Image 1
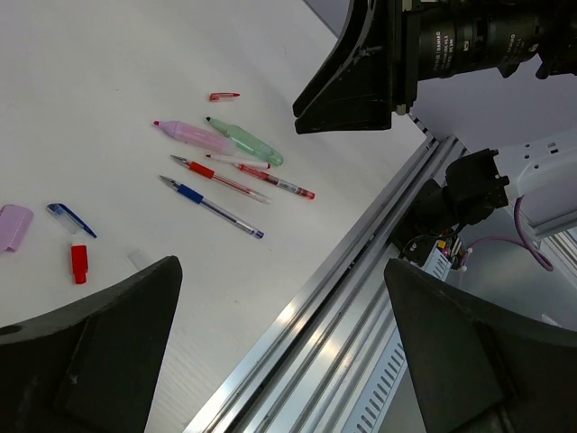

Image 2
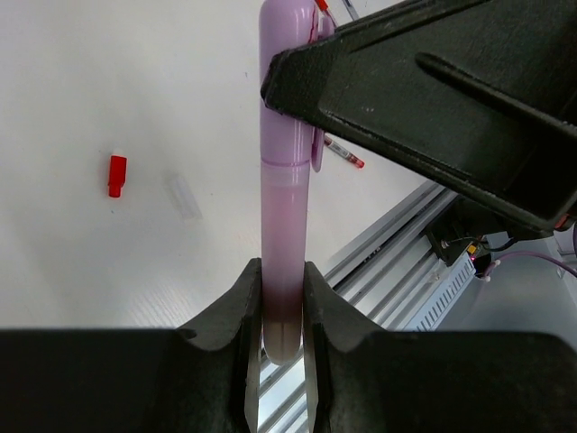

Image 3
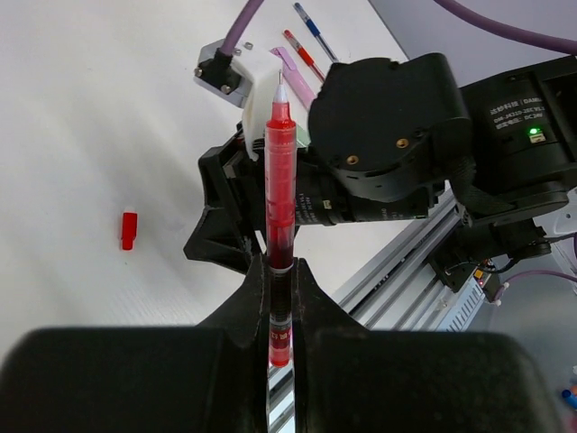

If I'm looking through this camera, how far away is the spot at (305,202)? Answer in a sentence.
The depth of the spot at (305,202) is 23.8 cm.
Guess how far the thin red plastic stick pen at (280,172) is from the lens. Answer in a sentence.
The camera sees the thin red plastic stick pen at (280,172) at a depth of 10.3 cm.
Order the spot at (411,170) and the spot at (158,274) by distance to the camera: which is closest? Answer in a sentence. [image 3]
For the spot at (411,170) versus the spot at (158,274), closer to the camera is the spot at (411,170).
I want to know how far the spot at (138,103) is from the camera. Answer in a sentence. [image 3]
From where the picture was taken, the spot at (138,103) is about 37.9 cm away.
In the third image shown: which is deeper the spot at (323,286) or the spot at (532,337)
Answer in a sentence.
Comparing how far the spot at (323,286) and the spot at (532,337) are from the camera, the farther is the spot at (532,337).
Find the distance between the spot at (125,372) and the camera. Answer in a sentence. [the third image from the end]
The distance from the camera to the spot at (125,372) is 9.7 cm.
